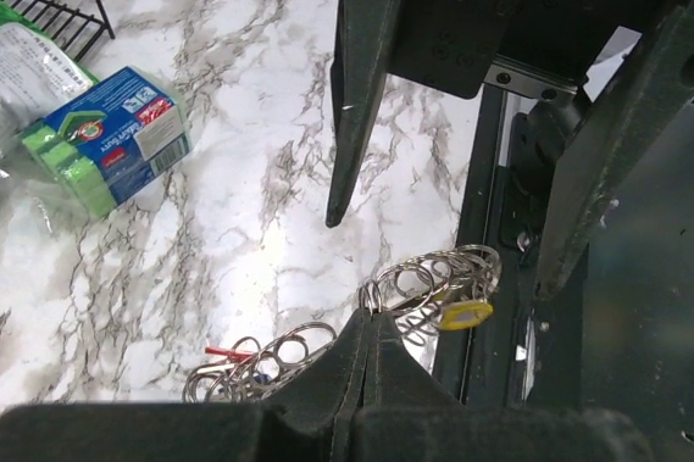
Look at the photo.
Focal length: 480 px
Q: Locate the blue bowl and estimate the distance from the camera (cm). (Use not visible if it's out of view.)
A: not visible
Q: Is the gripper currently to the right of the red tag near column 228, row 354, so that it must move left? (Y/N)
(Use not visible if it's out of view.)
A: Y
